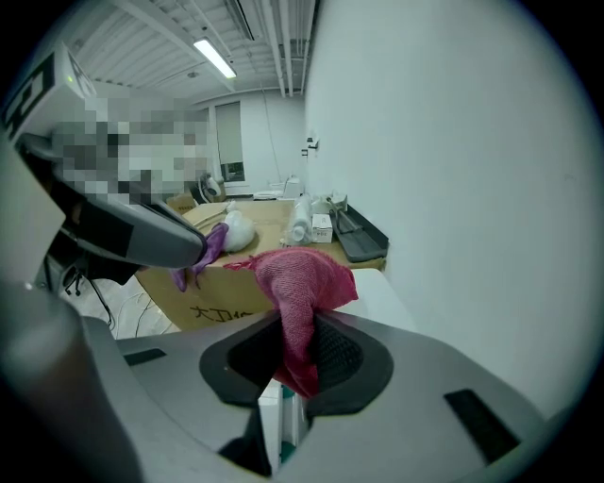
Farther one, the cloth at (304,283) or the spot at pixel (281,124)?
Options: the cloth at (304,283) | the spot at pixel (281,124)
the spot at pixel (281,124)
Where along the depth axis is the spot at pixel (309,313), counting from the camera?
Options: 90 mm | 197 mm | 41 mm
90 mm
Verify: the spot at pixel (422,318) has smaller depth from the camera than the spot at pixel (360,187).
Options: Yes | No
Yes
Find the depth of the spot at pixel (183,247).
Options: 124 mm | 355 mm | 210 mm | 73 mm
73 mm
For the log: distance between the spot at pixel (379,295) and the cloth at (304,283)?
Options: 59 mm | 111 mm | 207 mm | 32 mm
111 mm
